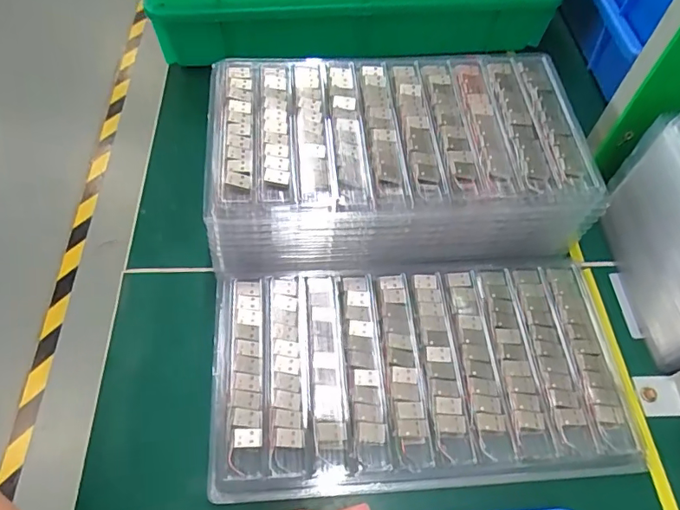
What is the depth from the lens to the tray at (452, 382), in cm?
37.3
